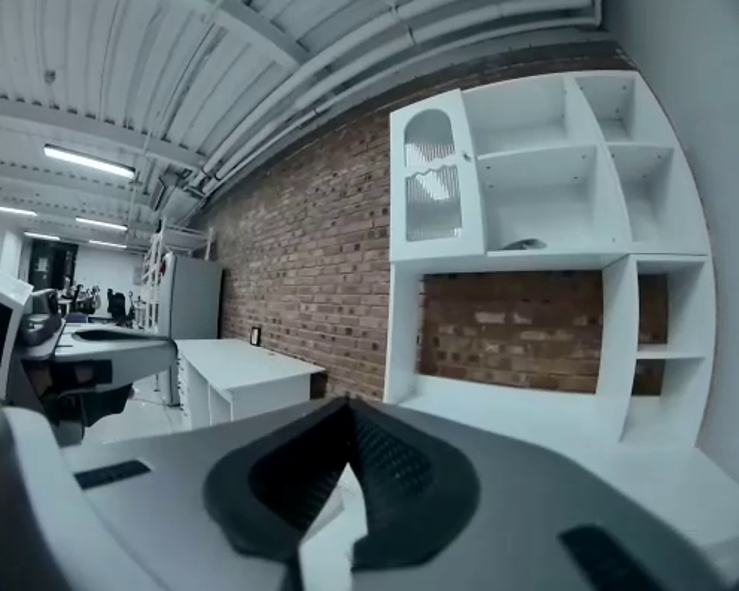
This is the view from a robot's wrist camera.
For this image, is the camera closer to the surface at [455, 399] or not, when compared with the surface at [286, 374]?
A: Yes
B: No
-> A
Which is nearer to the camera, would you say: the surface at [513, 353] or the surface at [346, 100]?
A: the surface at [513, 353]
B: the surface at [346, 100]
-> A
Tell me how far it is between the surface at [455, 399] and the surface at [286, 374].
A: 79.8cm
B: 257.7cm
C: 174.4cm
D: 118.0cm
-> A
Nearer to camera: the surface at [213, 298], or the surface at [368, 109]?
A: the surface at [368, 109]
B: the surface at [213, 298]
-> A
